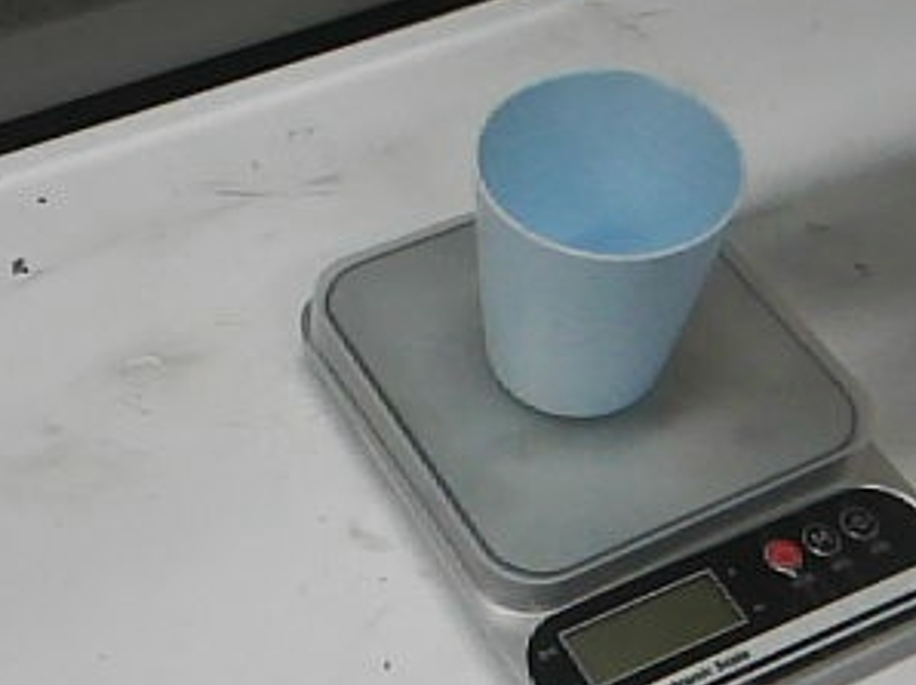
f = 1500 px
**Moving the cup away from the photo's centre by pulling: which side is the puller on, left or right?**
Right.

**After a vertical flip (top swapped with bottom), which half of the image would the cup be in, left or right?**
Right.

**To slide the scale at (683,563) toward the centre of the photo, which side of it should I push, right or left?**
Right.

